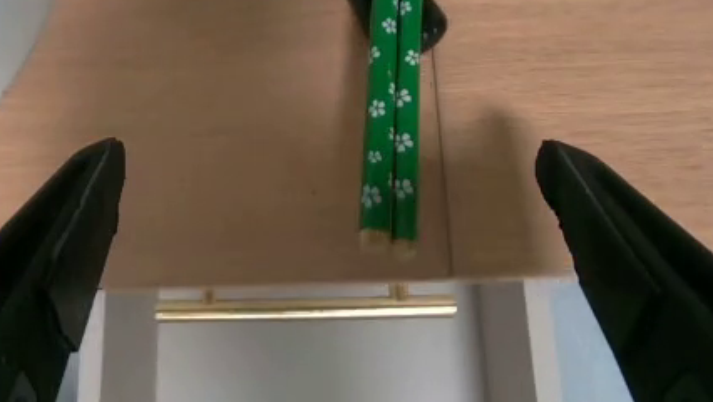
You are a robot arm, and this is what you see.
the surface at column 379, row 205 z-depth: 133 millimetres
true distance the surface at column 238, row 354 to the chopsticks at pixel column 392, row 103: 426 millimetres
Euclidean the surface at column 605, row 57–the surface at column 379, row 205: 81 millimetres
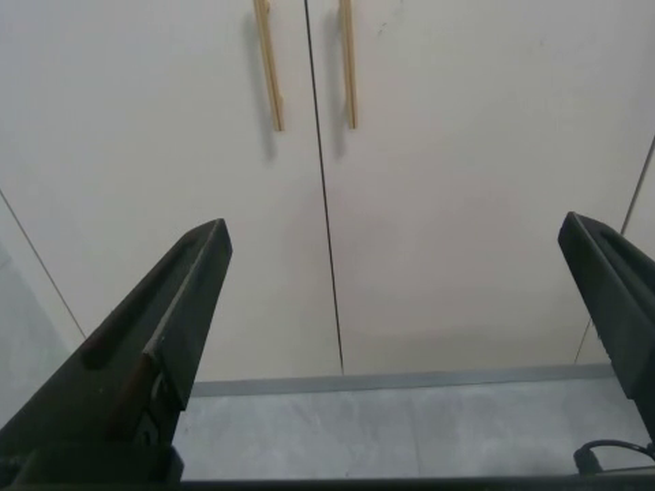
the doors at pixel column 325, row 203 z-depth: 562 millimetres
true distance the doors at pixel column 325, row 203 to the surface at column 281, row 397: 429 millimetres
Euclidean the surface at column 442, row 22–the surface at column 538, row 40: 105 millimetres
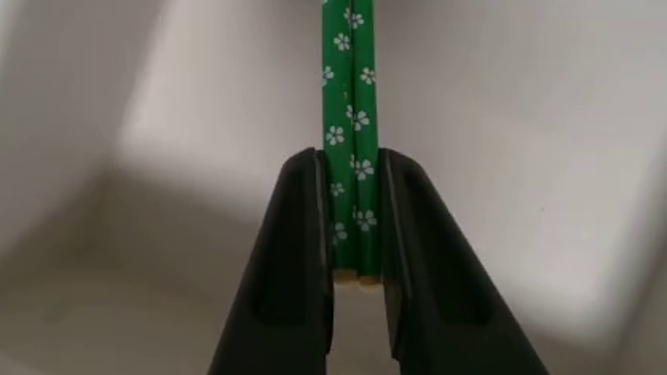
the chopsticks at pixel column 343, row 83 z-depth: 121 millimetres
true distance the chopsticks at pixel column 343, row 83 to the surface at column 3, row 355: 200 millimetres
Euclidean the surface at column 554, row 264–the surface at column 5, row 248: 284 millimetres
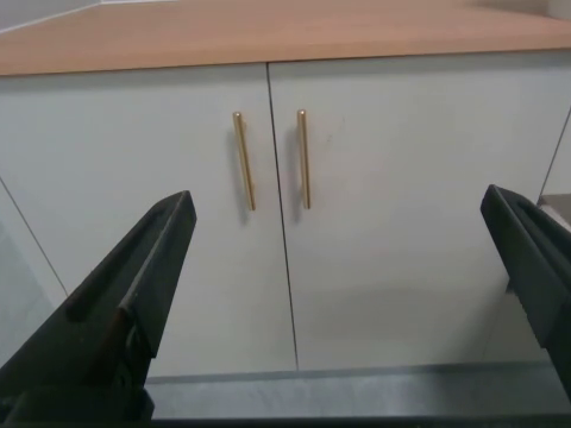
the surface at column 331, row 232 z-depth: 615 millimetres
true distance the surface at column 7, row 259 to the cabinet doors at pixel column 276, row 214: 417 millimetres
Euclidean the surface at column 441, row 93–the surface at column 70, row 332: 506 millimetres
